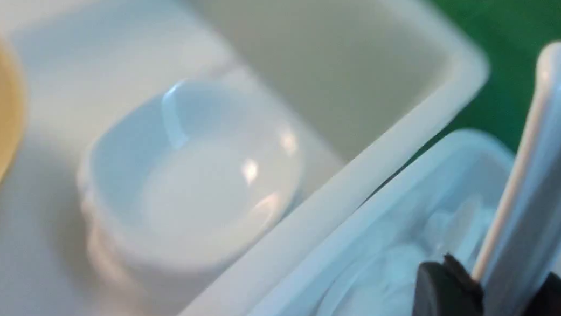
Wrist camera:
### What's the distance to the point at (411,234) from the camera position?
Roughly 34.6 centimetres from the viewpoint.

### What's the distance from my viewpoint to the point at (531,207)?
Around 9.6 centimetres.

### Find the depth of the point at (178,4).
Its depth is about 50.5 centimetres.

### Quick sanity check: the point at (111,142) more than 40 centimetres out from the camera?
nope

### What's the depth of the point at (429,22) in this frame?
It's about 36.4 centimetres away.

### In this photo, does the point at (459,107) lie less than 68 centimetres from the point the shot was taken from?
yep

